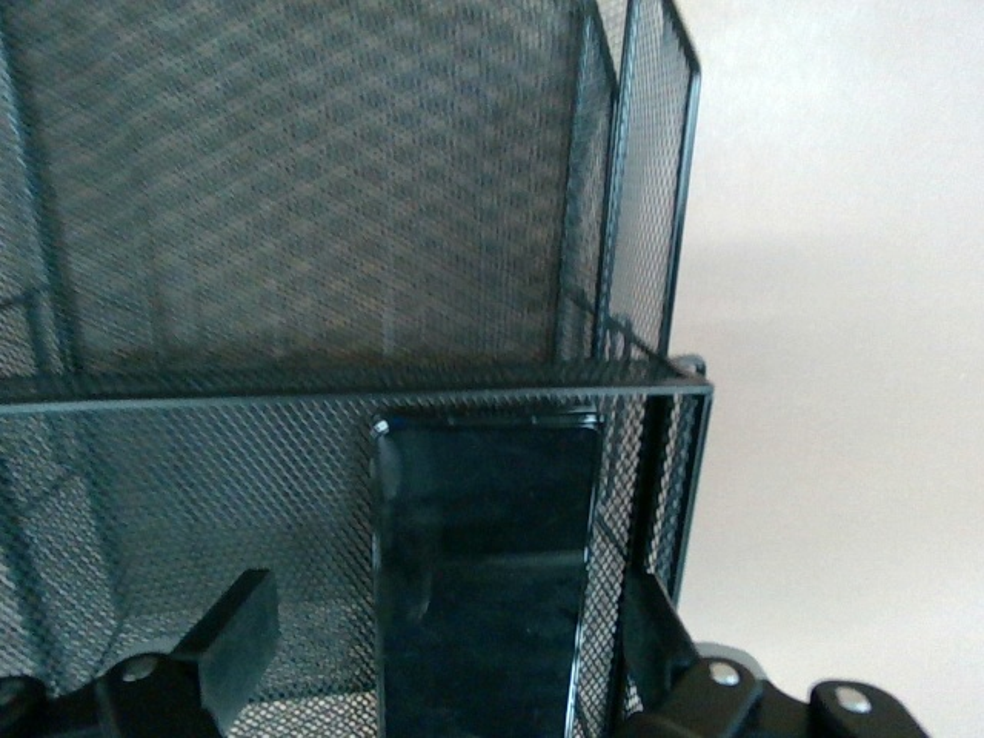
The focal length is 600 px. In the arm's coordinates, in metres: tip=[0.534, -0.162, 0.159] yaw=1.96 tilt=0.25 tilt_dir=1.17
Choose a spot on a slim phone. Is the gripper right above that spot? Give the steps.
Slim phone: at (486, 495)
Where the gripper would land: (446, 536)
Gap right in the picture: about 0.013 m
Gap up in the picture: about 0.013 m
Picture right, in the arm's axes = (cos(yaw), sin(yaw)) = (cos(1.96), sin(1.96)) = (-0.379, 0.925)
Picture up, in the arm's axes = (-sin(yaw), cos(yaw)) = (-0.925, -0.379)
Move = gap right * picture right + gap up * picture up = 0.013 * (-0.379, 0.925) + 0.013 * (-0.925, -0.379) = (-0.017, 0.007) m
New position = tip + move = (0.534, -0.162) + (-0.017, 0.007) = (0.517, -0.155) m
Length of the move = sqrt((-0.017)^2 + 0.007^2) = 0.018 m
Lined up (within 0.02 m)? 0.018 < 0.02, so yes
